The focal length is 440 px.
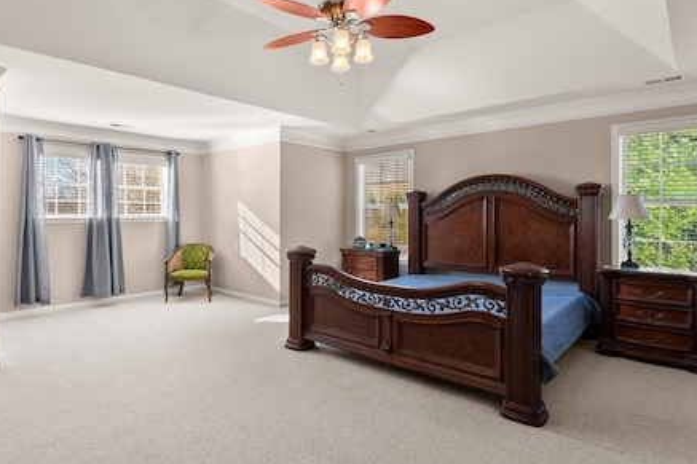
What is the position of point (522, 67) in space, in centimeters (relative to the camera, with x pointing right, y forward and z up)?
(163, 422, 156)

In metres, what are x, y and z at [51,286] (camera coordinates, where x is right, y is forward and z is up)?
(-3.80, 5.29, -0.69)

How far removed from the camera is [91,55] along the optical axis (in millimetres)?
3139

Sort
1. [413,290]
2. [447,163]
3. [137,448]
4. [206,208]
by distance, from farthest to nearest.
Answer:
[206,208] → [447,163] → [413,290] → [137,448]

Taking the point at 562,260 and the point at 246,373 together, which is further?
the point at 562,260

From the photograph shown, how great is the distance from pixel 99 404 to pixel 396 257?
3924 millimetres

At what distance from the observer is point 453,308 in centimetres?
311

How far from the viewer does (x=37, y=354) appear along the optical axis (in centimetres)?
372

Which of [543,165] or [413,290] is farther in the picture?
[543,165]

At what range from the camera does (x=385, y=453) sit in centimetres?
237

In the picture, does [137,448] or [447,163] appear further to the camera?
[447,163]

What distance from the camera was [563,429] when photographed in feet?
8.88

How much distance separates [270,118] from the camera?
515cm

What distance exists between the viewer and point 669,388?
336 cm

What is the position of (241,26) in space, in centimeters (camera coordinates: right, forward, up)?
(-91, 356, 174)

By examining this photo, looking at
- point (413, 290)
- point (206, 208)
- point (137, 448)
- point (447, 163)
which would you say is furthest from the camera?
point (206, 208)

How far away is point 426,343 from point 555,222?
2.30m

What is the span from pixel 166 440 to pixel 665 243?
4.62 metres

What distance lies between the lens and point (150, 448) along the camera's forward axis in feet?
7.58

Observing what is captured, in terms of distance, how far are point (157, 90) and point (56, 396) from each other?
266 centimetres

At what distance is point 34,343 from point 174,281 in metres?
2.16

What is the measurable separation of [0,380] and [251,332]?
7.08ft

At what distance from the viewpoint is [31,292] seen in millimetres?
4919
